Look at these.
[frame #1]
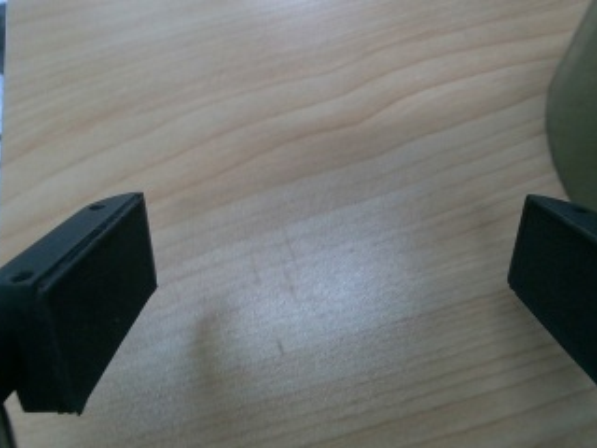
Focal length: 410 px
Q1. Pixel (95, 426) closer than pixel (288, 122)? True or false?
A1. True

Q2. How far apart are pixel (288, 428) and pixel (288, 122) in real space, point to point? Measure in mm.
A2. 98 millimeters

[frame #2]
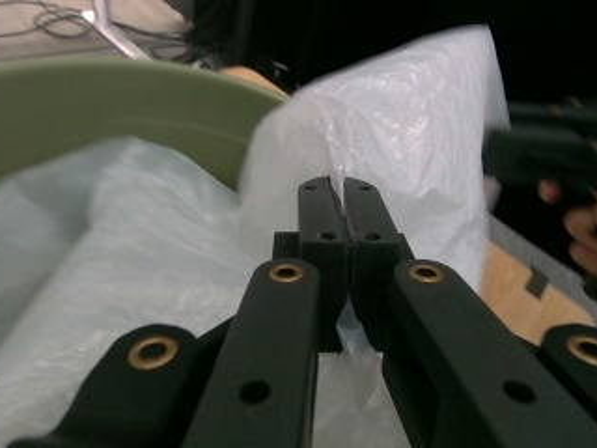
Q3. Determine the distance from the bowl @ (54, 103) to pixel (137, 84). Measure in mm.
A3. 38 millimeters

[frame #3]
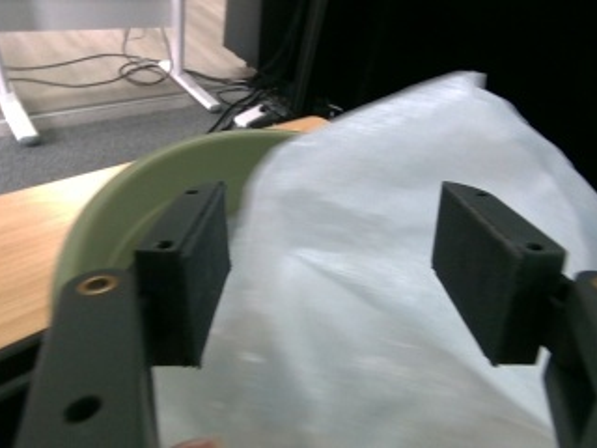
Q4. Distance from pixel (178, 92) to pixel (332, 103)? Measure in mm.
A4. 747 millimeters

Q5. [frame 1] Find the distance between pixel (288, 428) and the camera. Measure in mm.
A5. 102 millimeters

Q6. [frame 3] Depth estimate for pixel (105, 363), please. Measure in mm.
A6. 56 millimeters

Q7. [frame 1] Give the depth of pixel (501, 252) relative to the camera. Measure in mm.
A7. 118 millimeters

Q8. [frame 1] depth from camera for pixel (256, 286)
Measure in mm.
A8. 119 millimeters

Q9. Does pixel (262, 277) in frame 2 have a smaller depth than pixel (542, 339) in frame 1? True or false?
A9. True

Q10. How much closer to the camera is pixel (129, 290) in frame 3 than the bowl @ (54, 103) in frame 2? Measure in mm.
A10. 116 millimeters

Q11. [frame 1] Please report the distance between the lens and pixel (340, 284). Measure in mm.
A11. 117 millimeters

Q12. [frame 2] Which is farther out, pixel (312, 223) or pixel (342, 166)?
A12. Pixel (342, 166)

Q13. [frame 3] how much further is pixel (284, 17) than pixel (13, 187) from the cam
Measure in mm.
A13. 383 millimeters

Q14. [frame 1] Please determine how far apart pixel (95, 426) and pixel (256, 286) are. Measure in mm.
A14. 55 millimeters

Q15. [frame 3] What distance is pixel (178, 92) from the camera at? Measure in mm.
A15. 1926 millimeters

